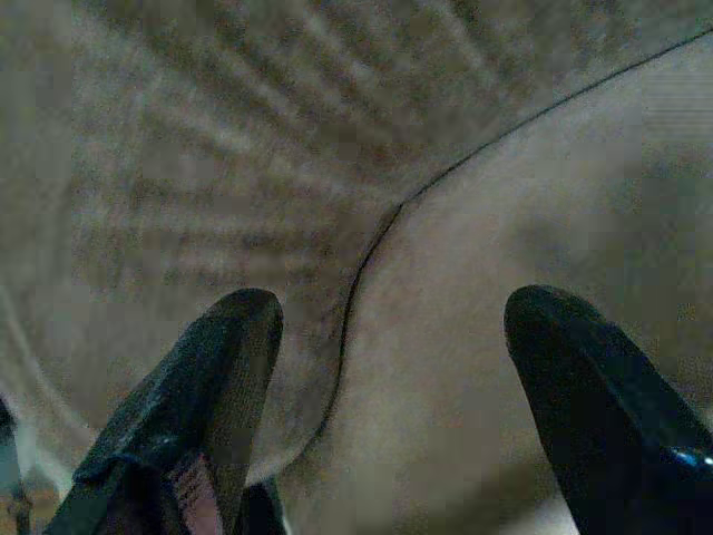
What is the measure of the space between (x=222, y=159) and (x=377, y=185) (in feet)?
0.40

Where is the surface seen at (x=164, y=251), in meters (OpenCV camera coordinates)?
(-0.131, -0.012, 0.311)

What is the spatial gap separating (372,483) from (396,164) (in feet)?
0.87

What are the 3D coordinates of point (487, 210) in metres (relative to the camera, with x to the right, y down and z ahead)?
(0.109, -0.049, 0.382)

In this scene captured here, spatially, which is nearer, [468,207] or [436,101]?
[436,101]

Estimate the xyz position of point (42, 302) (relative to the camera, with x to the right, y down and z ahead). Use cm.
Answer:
(-20.4, 2.2, 29.7)

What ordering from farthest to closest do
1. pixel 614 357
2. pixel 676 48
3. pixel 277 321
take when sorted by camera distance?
1. pixel 676 48
2. pixel 277 321
3. pixel 614 357

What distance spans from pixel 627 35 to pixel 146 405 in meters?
0.35

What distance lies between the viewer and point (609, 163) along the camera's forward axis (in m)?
0.33

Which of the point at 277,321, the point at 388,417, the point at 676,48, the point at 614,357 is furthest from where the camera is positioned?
the point at 388,417

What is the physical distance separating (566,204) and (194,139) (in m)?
0.27

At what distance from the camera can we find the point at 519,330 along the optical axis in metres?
0.10

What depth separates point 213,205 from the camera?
31.8 cm

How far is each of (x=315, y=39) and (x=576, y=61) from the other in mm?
177

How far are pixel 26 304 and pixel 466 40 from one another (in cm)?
32.9

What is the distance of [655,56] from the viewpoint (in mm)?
312

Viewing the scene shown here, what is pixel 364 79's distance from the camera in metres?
0.30

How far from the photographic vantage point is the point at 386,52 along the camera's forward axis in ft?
0.94

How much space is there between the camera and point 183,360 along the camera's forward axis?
6.9cm

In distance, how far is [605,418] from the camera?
6.7 cm

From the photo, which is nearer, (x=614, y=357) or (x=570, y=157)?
(x=614, y=357)

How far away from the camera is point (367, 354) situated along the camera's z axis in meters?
0.43
